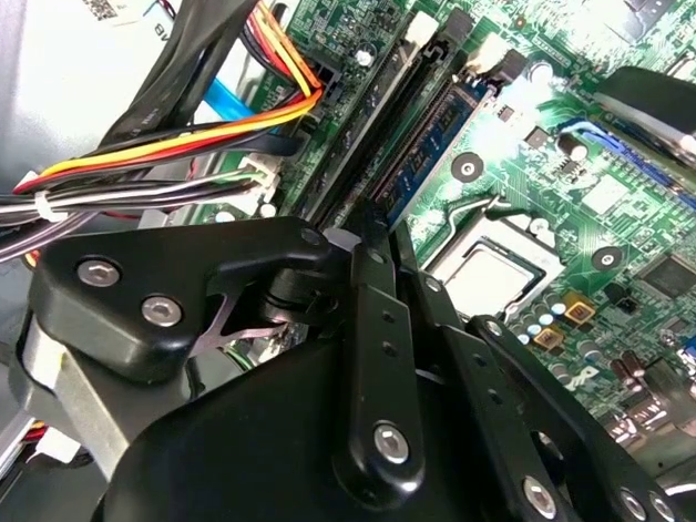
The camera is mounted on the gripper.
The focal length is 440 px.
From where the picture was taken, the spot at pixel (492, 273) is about 18.5 cm away.
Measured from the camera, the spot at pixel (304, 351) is 8.7 cm away.
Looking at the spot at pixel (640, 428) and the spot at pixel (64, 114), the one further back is the spot at pixel (640, 428).
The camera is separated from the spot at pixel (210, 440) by 6.2 cm.
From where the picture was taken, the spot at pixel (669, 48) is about 13.9 cm away.
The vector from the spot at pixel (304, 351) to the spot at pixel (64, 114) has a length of 16.4 cm.
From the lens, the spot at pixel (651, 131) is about 10.5 cm away.
